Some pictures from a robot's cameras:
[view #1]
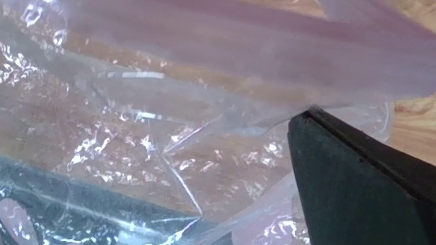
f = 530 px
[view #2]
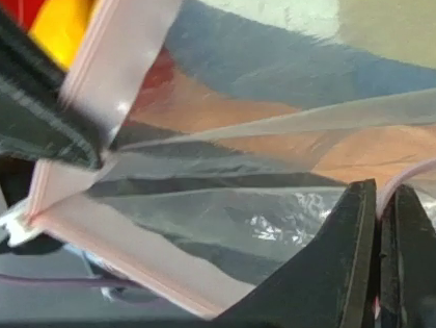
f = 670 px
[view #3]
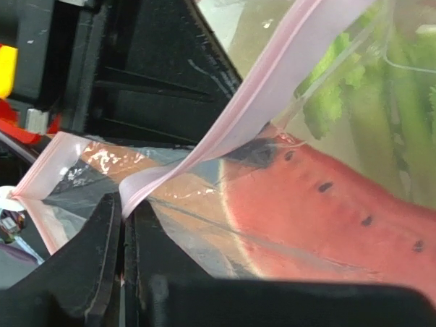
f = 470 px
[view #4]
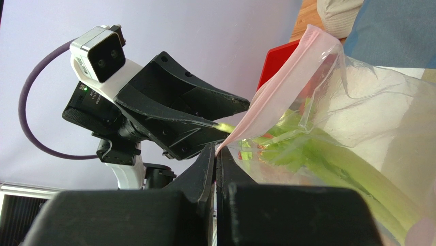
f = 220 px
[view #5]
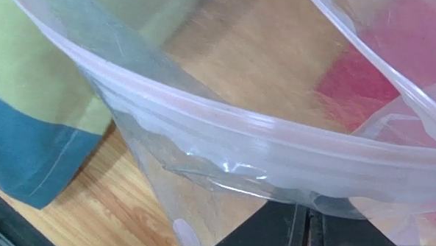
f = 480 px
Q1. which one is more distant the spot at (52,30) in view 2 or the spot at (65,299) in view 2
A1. The spot at (65,299) in view 2

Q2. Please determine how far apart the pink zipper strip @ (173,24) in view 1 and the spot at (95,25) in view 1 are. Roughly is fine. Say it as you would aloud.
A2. Three centimetres

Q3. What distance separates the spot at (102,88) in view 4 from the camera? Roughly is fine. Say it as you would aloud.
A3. Twenty-three centimetres

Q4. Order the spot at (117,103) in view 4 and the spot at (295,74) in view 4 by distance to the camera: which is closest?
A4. The spot at (295,74) in view 4

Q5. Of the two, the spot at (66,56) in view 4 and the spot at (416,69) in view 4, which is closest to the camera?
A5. The spot at (416,69) in view 4

